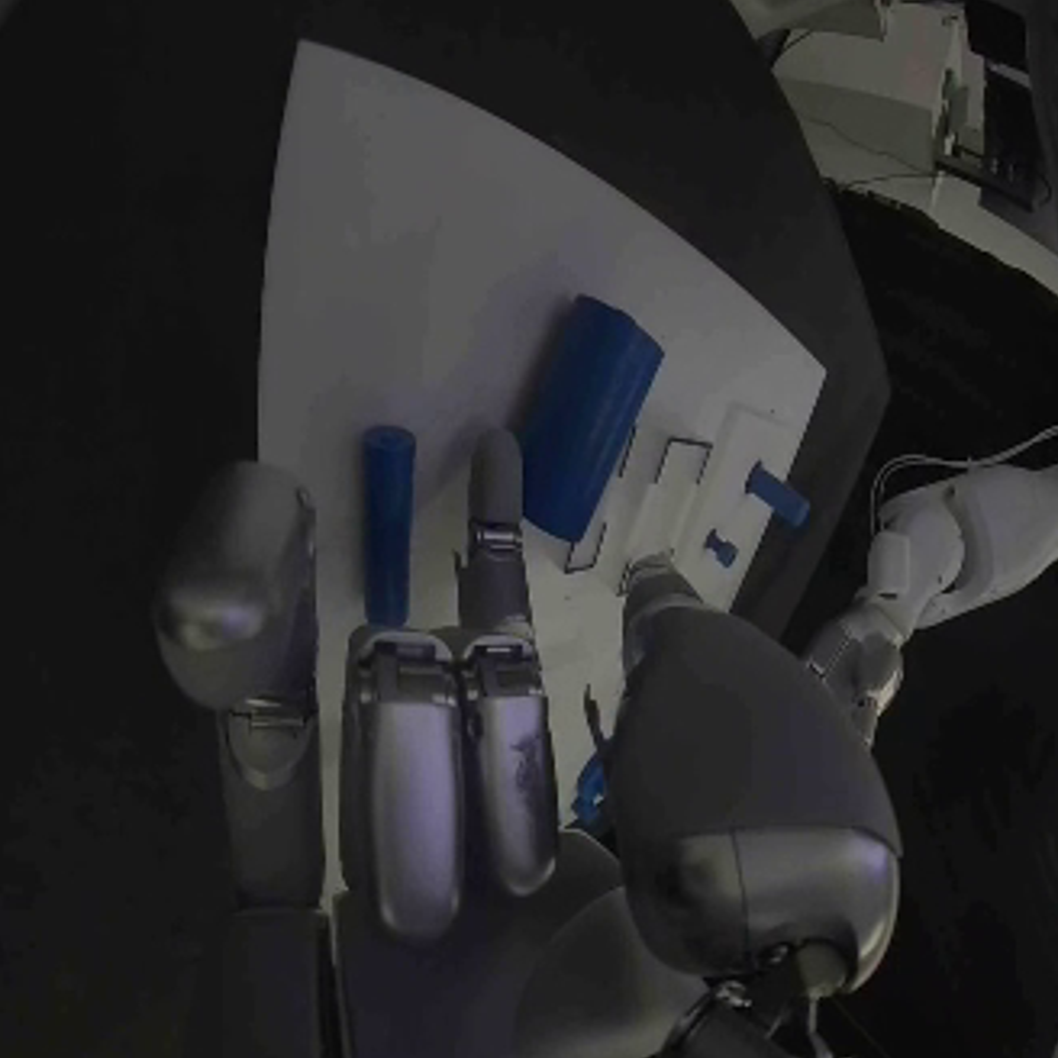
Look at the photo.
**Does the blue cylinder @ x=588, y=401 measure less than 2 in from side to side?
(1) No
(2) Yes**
(2)

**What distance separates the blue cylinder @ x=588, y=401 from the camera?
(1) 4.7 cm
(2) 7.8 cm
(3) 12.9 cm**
(3)

